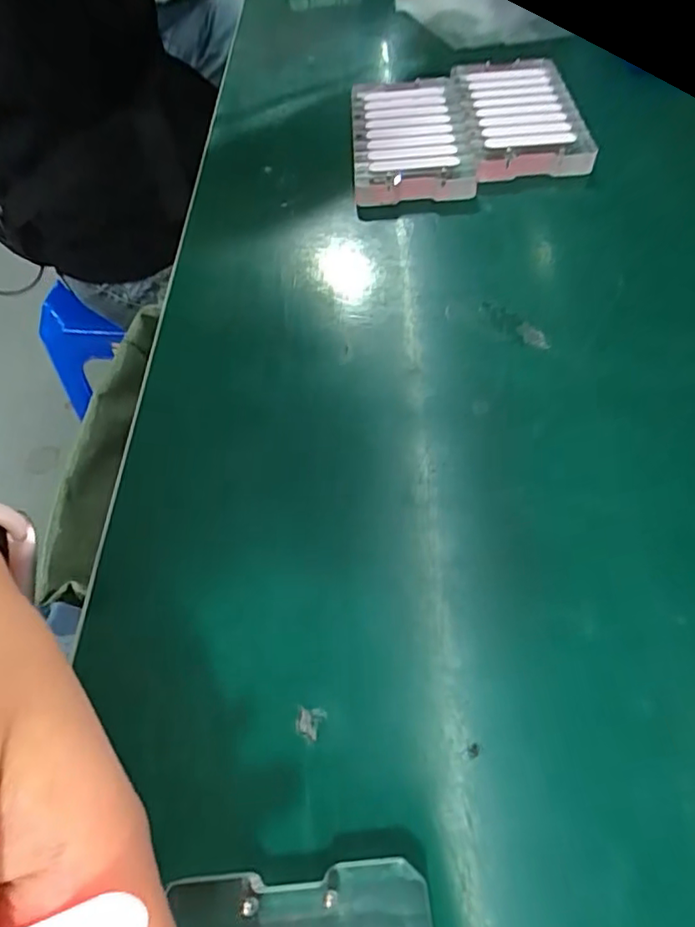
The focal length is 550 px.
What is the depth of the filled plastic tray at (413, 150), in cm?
33.7
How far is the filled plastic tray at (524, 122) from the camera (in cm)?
34.5
